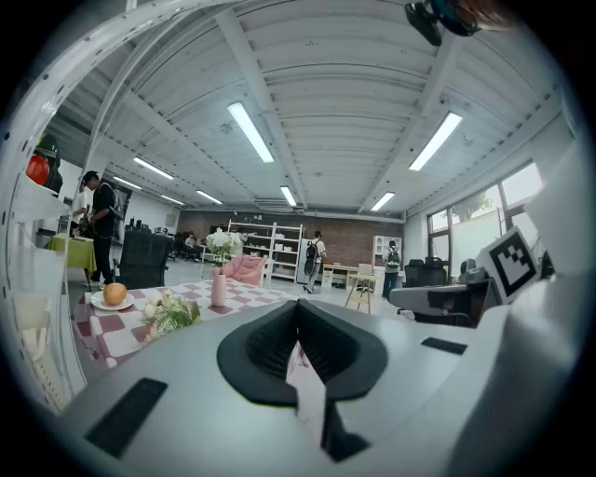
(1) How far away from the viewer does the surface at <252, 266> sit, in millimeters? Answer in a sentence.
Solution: In this image, the depth of the surface at <252, 266> is roughly 2341 millimeters.
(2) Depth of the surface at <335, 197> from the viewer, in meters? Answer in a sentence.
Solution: The surface at <335, 197> appears at a camera distance of 4.326 meters.
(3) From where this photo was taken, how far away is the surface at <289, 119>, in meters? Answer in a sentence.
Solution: Looking through the camera, the surface at <289, 119> is about 1.749 meters away.
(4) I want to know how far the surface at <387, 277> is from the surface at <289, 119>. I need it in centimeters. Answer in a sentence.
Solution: The vector from the surface at <387, 277> to the surface at <289, 119> has a length of 415.7 centimeters.
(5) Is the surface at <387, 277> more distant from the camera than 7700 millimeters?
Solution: no
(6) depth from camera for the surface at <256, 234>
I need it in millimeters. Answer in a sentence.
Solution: From the lens, the surface at <256, 234> is about 5241 millimeters away.
